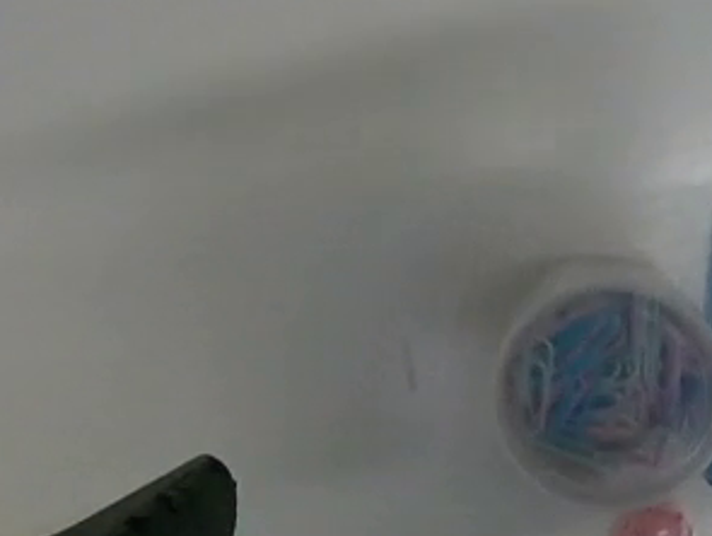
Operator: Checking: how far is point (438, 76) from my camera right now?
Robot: 27.9 centimeters
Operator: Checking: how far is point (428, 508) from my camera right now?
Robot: 29.1 centimeters
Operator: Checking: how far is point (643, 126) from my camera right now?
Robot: 26.6 centimeters
